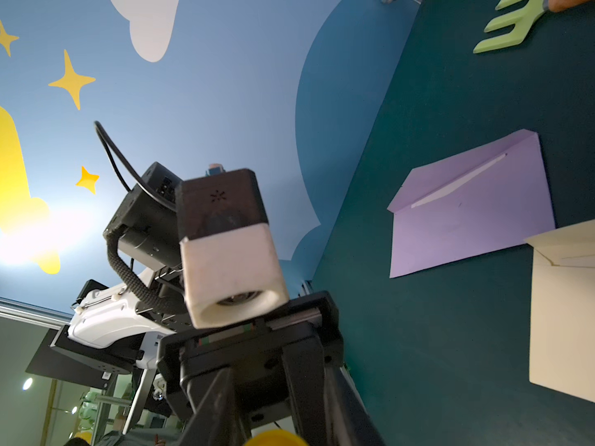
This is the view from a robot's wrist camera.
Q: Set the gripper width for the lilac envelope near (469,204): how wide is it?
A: 124 mm
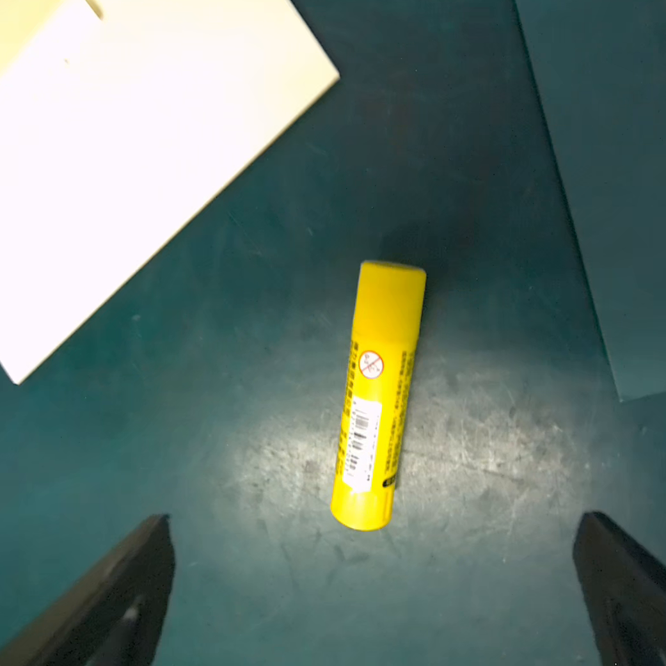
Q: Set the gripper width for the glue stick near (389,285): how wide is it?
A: 24 mm
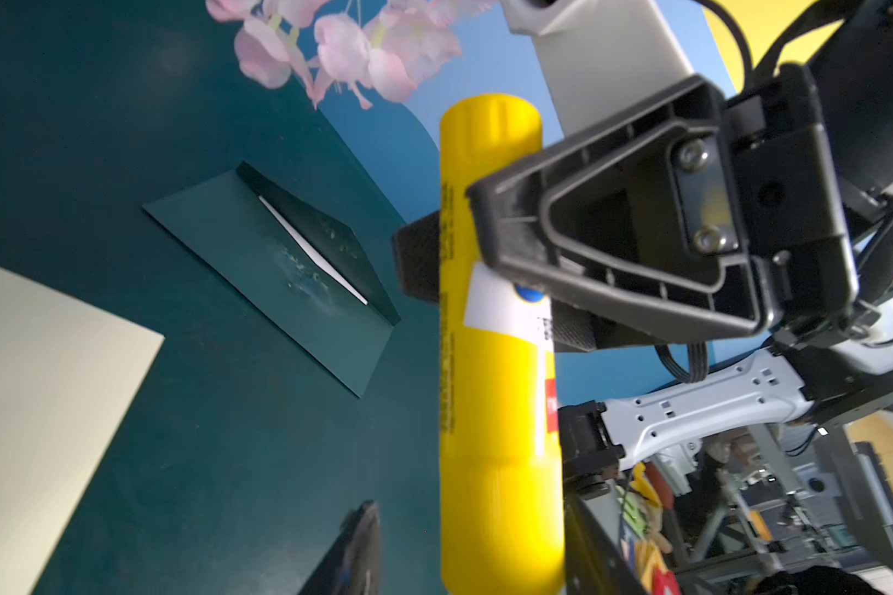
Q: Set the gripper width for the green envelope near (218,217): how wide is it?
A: 109 mm
